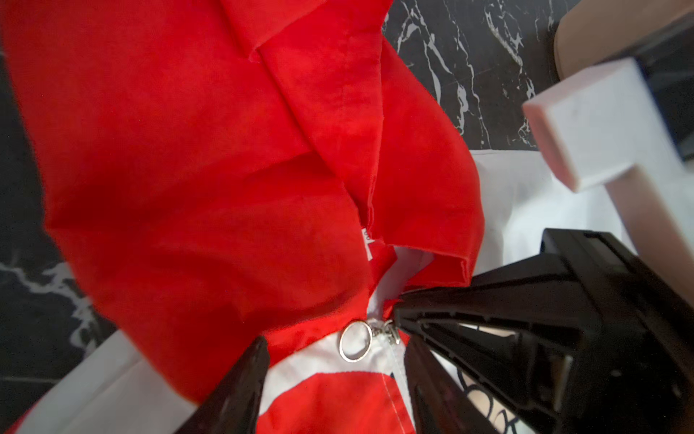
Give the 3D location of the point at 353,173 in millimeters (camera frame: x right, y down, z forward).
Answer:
(6, -19, 123)

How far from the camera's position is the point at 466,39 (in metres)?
0.202

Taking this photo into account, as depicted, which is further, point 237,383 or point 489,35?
point 489,35

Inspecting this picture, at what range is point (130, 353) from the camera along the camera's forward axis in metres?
0.095

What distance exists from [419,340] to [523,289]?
0.051 metres

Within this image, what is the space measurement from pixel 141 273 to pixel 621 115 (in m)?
0.164

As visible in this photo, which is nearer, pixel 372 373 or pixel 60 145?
pixel 60 145

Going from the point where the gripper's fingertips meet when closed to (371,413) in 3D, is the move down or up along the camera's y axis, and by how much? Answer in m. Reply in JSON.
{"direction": "down", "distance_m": 0.053}

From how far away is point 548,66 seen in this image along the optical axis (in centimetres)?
26.0

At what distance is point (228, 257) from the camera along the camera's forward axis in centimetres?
10.8

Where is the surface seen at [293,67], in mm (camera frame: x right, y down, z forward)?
(-21, -61, 108)

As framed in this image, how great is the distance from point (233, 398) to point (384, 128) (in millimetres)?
119

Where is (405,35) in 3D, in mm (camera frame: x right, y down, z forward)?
(45, -118, 172)

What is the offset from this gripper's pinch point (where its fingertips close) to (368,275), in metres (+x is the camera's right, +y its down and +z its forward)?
(0.015, -0.018, 0.039)

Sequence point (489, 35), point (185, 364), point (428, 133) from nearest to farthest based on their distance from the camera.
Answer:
point (185, 364), point (428, 133), point (489, 35)

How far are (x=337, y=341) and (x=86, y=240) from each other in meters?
0.115

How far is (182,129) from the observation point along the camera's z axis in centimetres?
10.1

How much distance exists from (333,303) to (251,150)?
81 mm

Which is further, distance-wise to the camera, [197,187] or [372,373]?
[372,373]

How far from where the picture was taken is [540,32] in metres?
0.257

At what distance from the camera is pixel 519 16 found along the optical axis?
24.2cm

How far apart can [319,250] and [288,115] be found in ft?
0.211

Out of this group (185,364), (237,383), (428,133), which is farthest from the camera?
(428,133)

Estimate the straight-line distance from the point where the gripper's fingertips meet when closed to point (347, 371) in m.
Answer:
0.049

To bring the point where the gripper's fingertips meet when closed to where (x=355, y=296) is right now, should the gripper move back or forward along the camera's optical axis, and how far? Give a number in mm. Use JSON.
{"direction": "forward", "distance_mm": 33}

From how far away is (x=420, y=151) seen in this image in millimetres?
126

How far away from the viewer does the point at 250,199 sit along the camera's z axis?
111 mm
